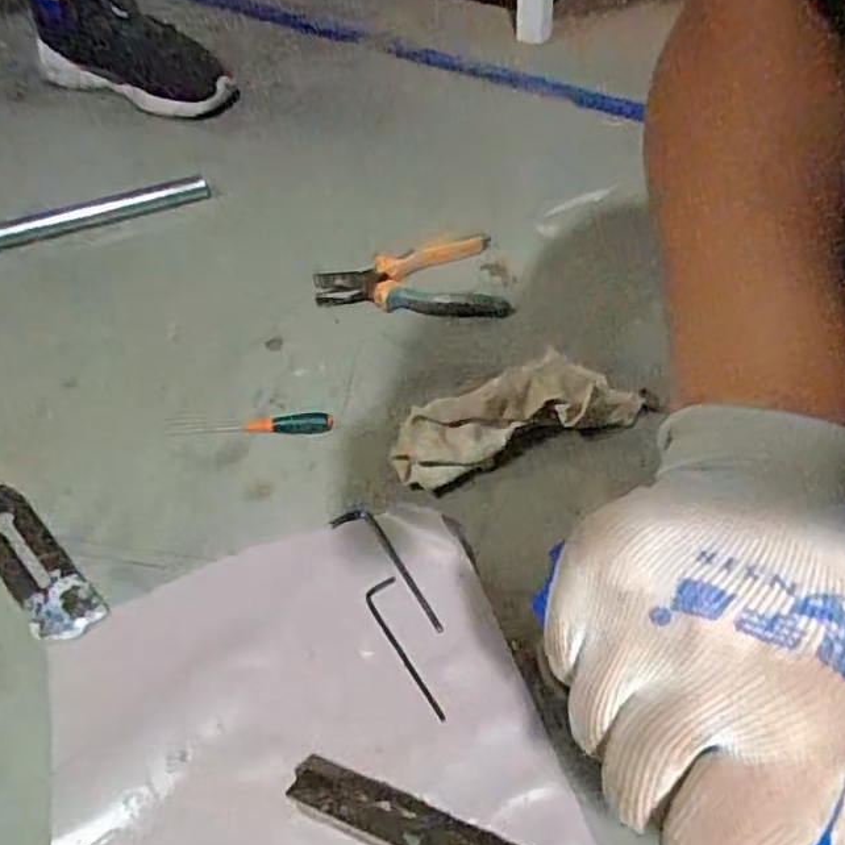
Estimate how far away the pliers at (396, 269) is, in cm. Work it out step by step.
Edge pixels: (314, 298), (510, 302)
Real span across the view: about 19.7 cm
Span in pixels = sqrt((510 - 314)^2 + (302 - 298)^2) = 196 px
Focal length: about 750 px
Depth = focal length * real span / span in pixels = 750 * 19.7 / 196 = 75.4 cm
